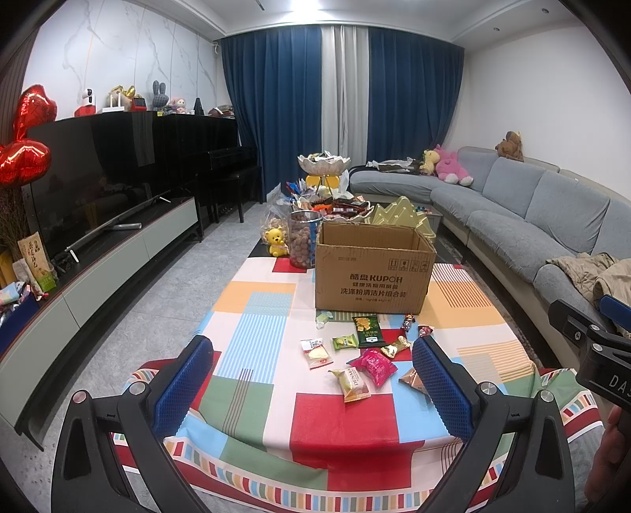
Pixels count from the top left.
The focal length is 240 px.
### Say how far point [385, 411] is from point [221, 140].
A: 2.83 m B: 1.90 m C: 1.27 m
A

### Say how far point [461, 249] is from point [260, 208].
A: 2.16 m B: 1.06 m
A

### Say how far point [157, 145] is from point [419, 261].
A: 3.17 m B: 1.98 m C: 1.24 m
B

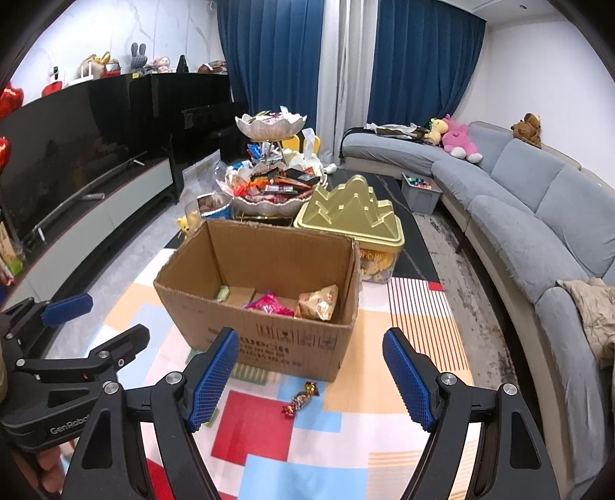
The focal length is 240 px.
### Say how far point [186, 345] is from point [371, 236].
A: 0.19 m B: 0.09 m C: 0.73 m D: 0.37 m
D

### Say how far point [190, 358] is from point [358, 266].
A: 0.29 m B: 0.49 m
A

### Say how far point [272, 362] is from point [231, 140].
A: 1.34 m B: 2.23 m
B

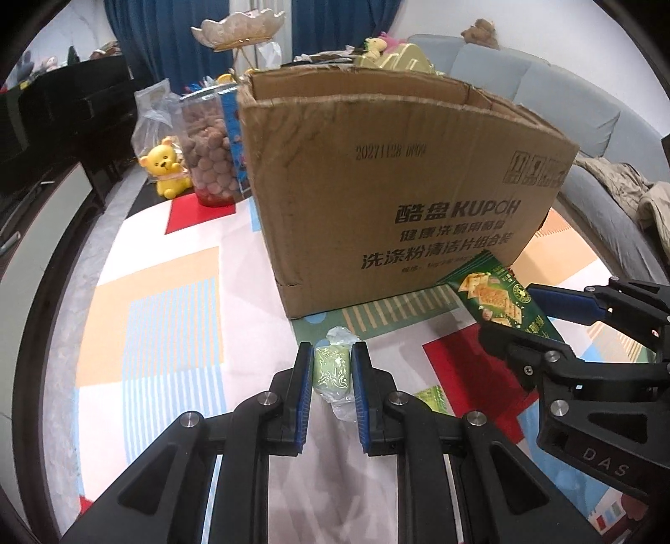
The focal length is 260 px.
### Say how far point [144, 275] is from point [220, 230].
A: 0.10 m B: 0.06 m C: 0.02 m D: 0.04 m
A

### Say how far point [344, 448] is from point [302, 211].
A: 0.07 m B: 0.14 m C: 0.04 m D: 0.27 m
B

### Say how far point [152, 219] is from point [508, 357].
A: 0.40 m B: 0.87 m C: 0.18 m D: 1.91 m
A

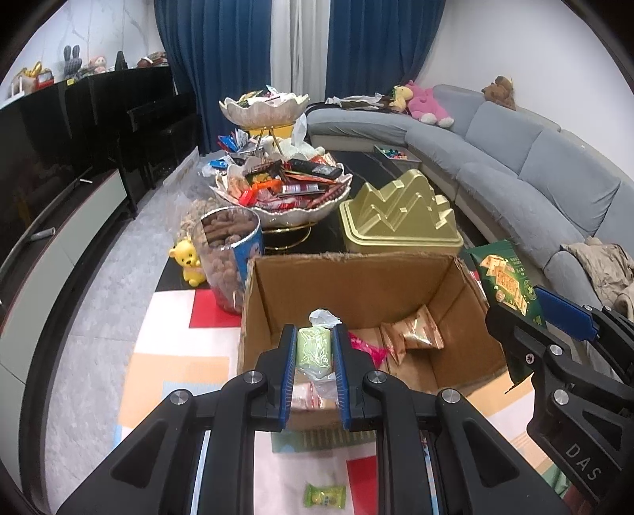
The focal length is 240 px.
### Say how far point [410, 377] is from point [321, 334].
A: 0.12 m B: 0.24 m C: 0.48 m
B

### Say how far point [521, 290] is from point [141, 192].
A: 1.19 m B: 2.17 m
B

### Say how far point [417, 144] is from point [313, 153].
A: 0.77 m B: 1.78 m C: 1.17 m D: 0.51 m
C

